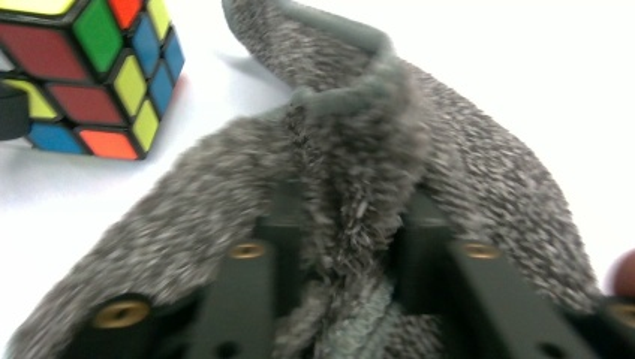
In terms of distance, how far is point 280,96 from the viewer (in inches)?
6.03

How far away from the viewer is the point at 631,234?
0.124 metres

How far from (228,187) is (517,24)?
7.85 inches

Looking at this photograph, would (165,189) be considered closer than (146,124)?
Yes

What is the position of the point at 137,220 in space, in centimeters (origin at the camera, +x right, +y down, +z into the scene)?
(-5.1, 1.2, 9.3)

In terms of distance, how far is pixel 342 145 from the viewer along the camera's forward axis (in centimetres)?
8.3

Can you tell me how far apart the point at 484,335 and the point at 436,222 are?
0.026 meters

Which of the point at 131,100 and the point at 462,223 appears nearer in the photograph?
the point at 462,223

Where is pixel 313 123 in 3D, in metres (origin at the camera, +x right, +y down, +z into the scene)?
(-0.001, -0.015, 0.086)

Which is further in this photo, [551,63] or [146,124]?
[551,63]

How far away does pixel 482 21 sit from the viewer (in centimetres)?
19.3

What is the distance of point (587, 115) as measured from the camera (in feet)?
0.516

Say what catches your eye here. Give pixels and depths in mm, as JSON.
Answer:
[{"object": "grey towel", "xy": [360, 171], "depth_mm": 82}, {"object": "cube", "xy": [96, 68], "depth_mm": 99}]

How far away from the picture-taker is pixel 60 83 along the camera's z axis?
10.2cm

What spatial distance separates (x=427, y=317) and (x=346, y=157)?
43 millimetres

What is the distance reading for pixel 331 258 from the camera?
7.9 centimetres

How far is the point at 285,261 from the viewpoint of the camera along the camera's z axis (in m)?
0.072

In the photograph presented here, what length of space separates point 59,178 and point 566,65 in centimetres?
25.1
